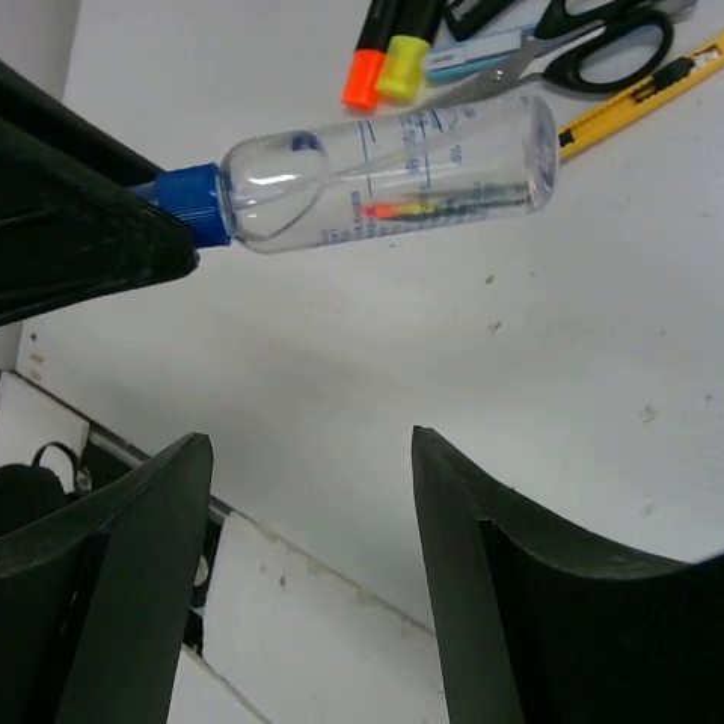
Sliding the camera sideways to centre the scissors at [581, 33], which way should it move, left or right? right
After flipping this image so top swaps with bottom, is the scissors at [581, 33] on the left or right? right
